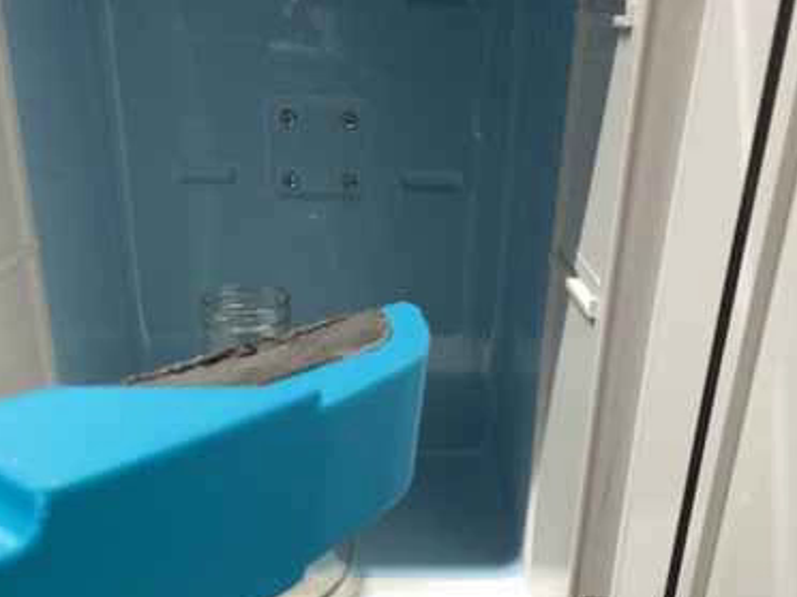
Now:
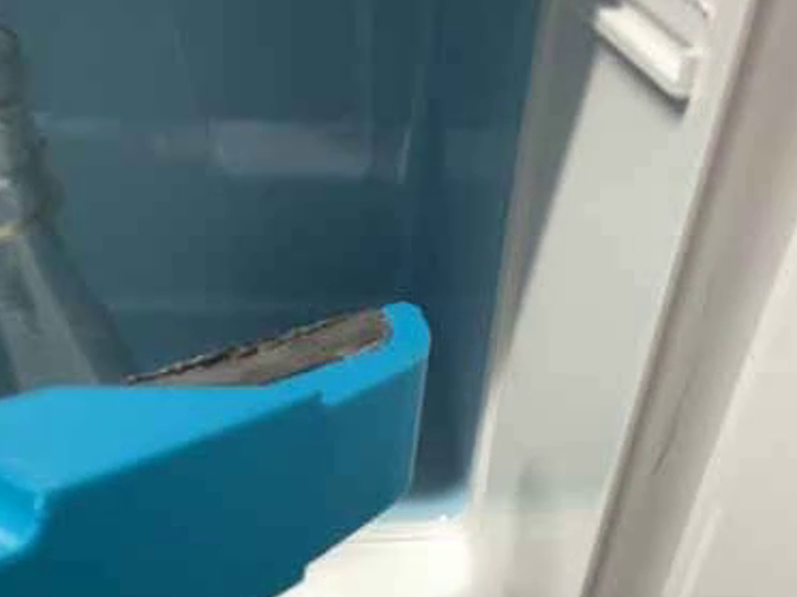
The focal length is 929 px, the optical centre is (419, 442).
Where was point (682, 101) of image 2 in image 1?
[591, 316]
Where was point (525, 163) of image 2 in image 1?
[543, 350]
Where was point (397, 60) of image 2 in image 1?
[483, 295]
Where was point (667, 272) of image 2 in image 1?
[590, 393]
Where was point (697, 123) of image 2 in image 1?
[595, 325]
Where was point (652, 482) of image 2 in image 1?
[600, 509]
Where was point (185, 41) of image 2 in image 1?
[353, 287]
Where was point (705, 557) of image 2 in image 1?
[627, 547]
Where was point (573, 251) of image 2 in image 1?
[562, 392]
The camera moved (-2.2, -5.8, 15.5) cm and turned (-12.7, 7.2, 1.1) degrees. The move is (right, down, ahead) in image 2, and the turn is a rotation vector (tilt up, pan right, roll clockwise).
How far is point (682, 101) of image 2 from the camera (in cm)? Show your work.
Same point in image 1: (591, 316)
Lens distortion: small
With the camera's turn undone = (591, 316) rotated by (12.7, -7.2, -1.1) degrees = (474, 97)
Shift in x = 474 − 682 = -208 px
Pixels from centre = 474 − 419 = 55 px
Depth = (focal length × move right − pixels from centre × move ahead) ÷ shift = (929 × (-2.2) − 55 × 15.5) ÷ (-208) = (-2043.8 − 852.5) ÷ (-208) = -2896.3 ÷ (-208) = 13.9 cm
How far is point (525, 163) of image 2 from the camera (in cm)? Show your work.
Same point in image 1: (543, 350)
Lens distortion: small
With the camera's turn undone = (543, 350) rotated by (12.7, -7.2, -1.1) degrees = (424, 134)
Shift in x = 424 − 525 = -101 px
Pixels from centre = 424 − 419 = 5 px
Depth = (focal length × move right − pixels from centre × move ahead) ÷ shift = (929 × (-2.2) − 5 × 15.5) ÷ (-101) = (-2043.8 − 77.5) ÷ (-101) = -2121.3 ÷ (-101) = 21.0 cm
